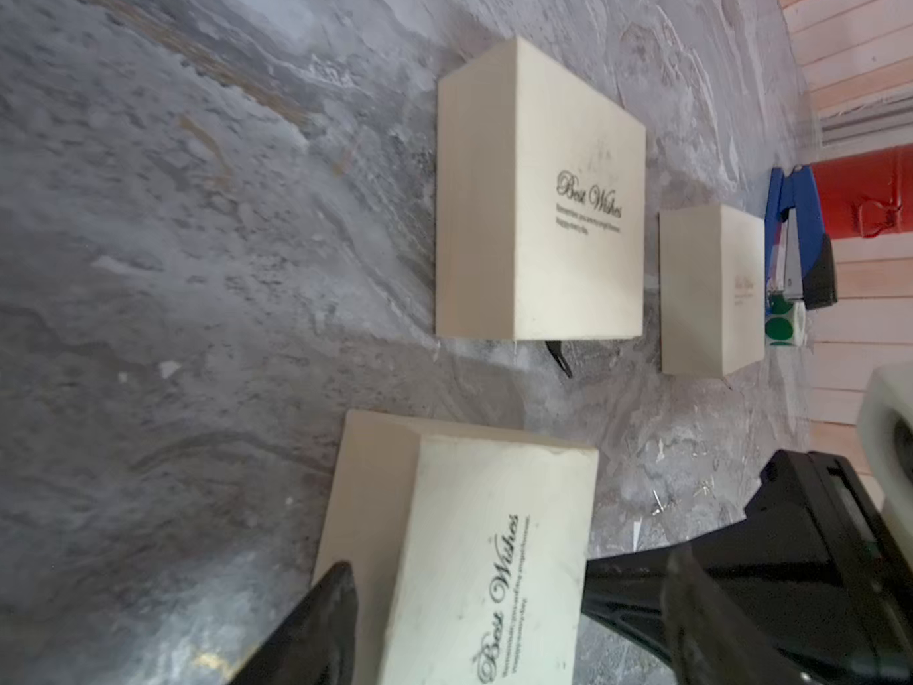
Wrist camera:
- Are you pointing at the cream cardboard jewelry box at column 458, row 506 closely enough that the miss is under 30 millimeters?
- yes
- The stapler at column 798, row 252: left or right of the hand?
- right
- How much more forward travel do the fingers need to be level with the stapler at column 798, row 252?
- 33.2 centimeters
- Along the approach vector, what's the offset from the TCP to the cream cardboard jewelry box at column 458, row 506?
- 1.3 centimeters
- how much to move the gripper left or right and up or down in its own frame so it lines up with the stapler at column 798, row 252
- right by 26.7 centimeters, then down by 4.5 centimeters
